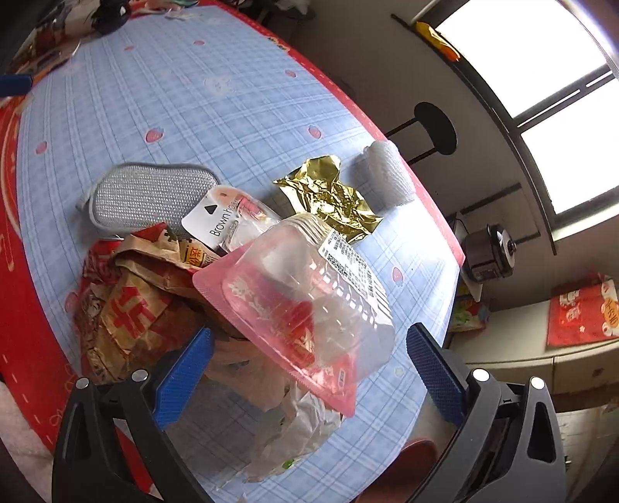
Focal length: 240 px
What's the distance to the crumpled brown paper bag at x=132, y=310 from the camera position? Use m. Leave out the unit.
0.102
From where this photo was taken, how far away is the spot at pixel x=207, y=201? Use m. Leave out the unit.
0.218
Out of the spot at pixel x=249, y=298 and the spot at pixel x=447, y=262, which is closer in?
spot at pixel x=249, y=298
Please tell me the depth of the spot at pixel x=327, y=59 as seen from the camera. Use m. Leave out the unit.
0.972
